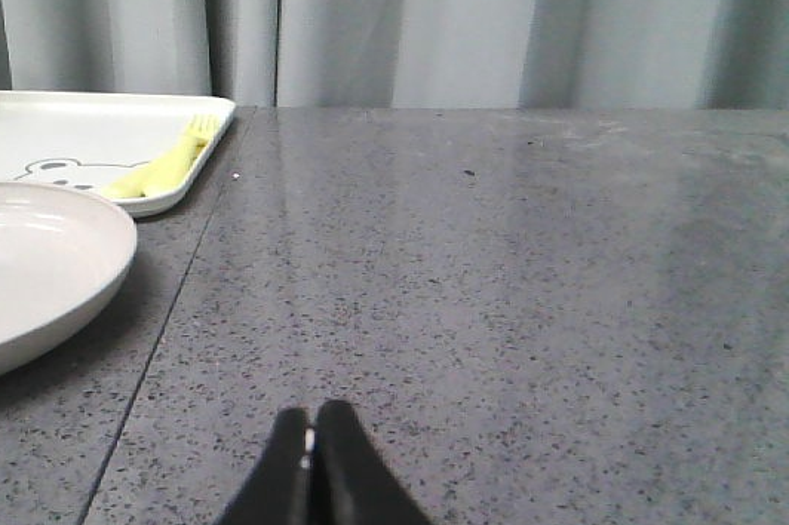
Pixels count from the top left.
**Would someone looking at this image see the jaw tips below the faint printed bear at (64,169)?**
yes

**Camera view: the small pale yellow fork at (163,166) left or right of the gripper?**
left

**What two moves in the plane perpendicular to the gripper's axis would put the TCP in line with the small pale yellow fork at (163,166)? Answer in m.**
left by 0.102 m, then down by 0.041 m

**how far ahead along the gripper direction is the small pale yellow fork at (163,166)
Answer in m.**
0.375 m

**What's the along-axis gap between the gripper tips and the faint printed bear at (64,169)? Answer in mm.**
396 mm

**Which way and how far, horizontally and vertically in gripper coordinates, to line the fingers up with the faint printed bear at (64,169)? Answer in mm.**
left by 175 mm, then down by 48 mm

